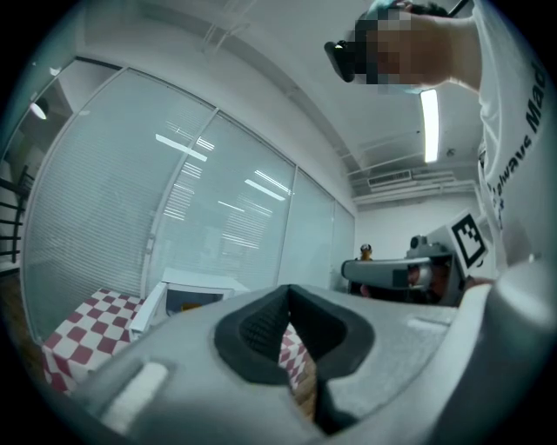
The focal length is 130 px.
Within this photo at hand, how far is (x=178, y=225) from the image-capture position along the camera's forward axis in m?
0.815

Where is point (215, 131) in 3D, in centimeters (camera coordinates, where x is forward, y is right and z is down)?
(102.1, -62.6, -84.6)

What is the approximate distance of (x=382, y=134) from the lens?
1938 millimetres

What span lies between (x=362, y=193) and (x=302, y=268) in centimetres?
297.3

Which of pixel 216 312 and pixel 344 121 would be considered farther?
pixel 344 121

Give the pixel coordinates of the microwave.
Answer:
(196, 292)

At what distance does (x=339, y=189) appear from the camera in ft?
8.934

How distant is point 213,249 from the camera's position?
97.9cm

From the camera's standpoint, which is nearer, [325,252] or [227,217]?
[227,217]

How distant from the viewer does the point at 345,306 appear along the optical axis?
0.061 m

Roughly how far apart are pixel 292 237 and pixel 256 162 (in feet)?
3.217

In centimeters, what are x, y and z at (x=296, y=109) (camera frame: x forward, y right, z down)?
(192.8, 26.2, -201.8)

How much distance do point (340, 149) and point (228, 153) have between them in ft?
8.742

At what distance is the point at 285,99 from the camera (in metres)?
1.770

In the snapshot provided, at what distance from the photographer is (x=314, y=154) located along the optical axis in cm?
213.8

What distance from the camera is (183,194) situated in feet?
2.779

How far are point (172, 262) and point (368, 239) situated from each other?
12.642ft

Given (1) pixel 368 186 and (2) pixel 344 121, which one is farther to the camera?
(1) pixel 368 186
